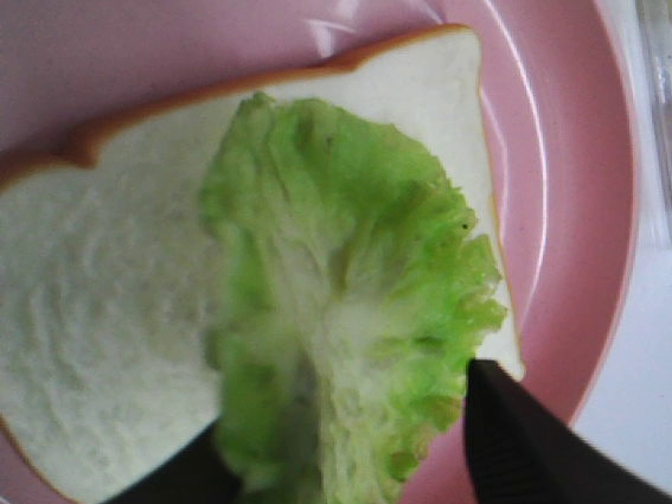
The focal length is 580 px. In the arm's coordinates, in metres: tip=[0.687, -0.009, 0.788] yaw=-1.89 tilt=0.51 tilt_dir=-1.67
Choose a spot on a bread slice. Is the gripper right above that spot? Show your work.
Bread slice: pixel (109, 266)
Where the gripper would land: (310, 342)
Offset right in the picture ≈ -0.045 m
Offset up in the picture ≈ 0.027 m
Picture right, in the arm's axes = (cos(yaw), sin(yaw)) = (cos(-1.89), sin(-1.89)) = (-0.314, -0.949)
Picture up, in the arm's axes = (-sin(yaw), cos(yaw)) = (0.949, -0.314)
Move = offset right × picture right + offset up × picture up = -0.045 × (-0.314, -0.949) + 0.027 × (0.949, -0.314) = (0.040, 0.034) m
Goal = tip + move = (0.687, -0.009) + (0.040, 0.034) = (0.727, 0.025) m
Distance to move = √(0.040² + 0.034²) = 0.052 m
Lined up (within 0.02 m)? 0.052 ≥ 0.02, so no
